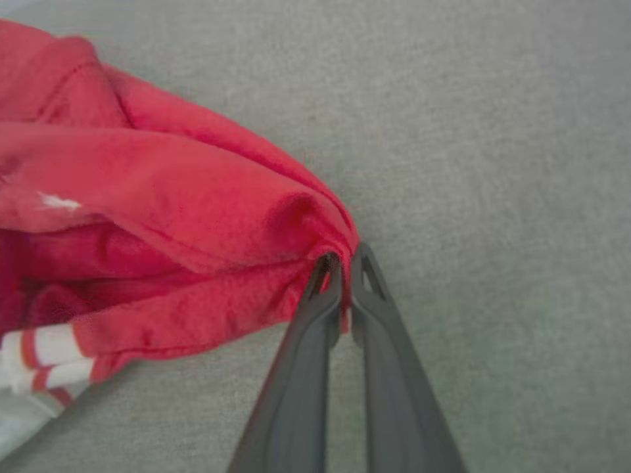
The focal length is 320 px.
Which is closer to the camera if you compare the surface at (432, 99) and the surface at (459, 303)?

surface at (459, 303)

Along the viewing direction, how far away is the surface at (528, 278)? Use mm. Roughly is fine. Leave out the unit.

122

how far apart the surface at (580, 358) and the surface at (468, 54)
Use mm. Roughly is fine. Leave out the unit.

151

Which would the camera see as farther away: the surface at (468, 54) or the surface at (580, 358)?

surface at (468, 54)

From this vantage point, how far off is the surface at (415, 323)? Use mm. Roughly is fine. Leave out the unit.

128

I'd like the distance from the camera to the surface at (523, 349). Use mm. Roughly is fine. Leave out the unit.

116

